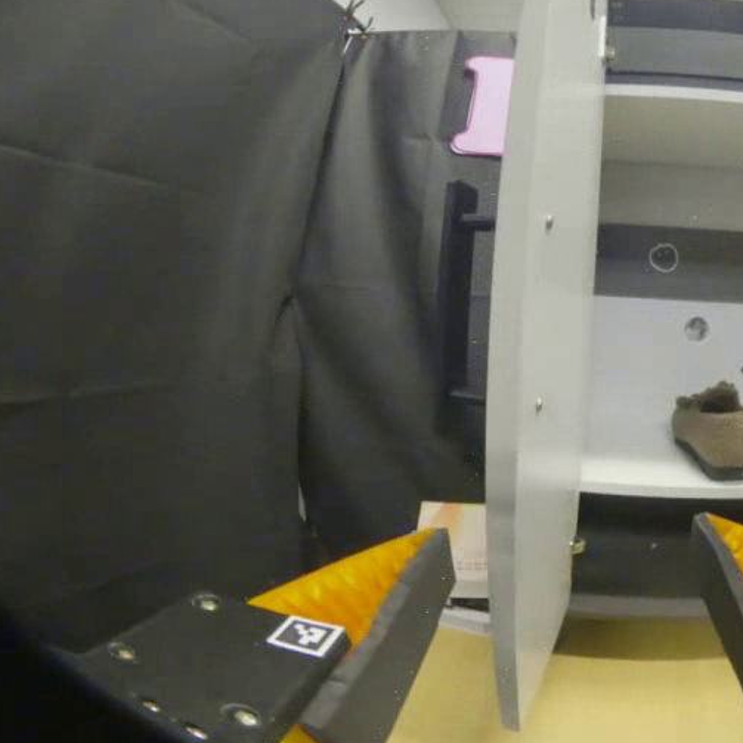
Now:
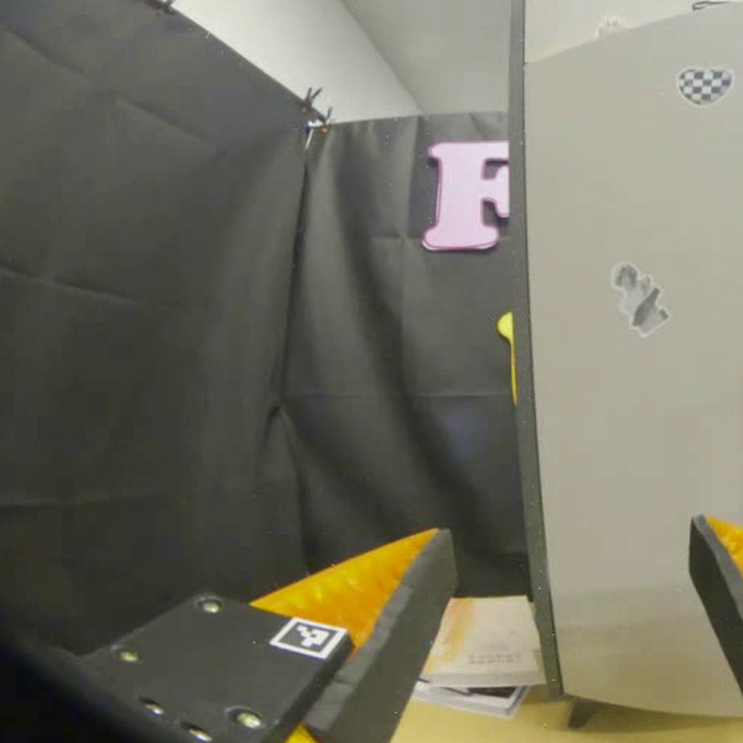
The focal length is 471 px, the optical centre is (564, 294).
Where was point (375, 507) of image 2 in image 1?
[374, 399]
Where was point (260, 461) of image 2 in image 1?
[266, 353]
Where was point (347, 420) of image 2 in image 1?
[357, 316]
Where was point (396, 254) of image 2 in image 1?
[424, 155]
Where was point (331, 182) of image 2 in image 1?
[366, 85]
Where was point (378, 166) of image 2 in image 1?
[415, 73]
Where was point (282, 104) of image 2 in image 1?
[326, 12]
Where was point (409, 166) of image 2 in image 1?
[445, 75]
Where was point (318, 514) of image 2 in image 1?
[317, 405]
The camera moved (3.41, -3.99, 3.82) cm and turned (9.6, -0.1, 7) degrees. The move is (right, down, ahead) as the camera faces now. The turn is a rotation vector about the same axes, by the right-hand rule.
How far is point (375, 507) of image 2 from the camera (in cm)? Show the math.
Same point in image 1: (374, 399)
Lens distortion: too large to triangulate
Depth ≈ 96.6 cm
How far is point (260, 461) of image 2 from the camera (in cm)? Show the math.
Same point in image 1: (266, 353)
Lens distortion: too large to triangulate
Depth ≈ 84.0 cm
